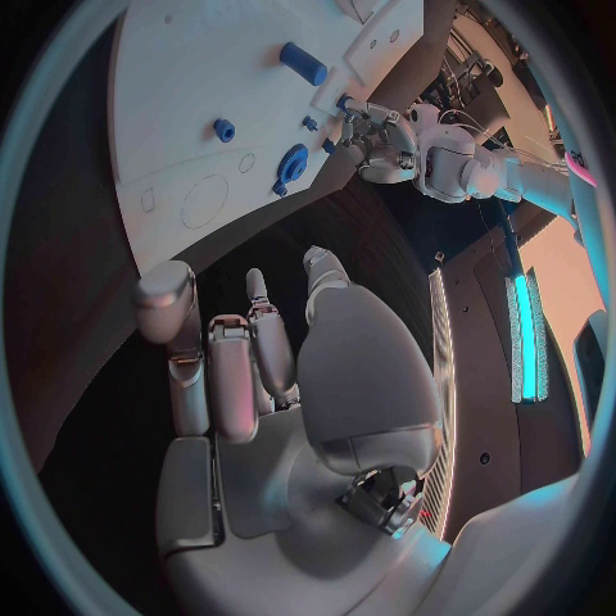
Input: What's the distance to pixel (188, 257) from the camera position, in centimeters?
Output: 21.1
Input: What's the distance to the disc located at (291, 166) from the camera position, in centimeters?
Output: 23.3
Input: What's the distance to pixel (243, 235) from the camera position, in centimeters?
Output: 32.9
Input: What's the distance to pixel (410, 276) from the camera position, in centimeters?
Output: 201.6
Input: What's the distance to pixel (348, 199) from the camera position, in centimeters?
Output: 154.1
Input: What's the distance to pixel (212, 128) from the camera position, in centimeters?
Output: 9.2
